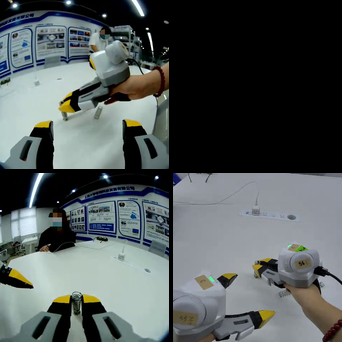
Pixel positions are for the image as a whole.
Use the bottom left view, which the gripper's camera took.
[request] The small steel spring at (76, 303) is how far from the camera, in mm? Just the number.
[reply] 107
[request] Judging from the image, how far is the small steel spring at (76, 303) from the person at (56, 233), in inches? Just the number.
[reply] 21.1
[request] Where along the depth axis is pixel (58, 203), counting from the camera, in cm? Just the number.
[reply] 362.3
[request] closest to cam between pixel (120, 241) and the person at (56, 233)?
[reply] person at (56, 233)
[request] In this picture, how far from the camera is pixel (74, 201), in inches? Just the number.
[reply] 109.5
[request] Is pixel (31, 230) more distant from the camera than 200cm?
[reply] Yes
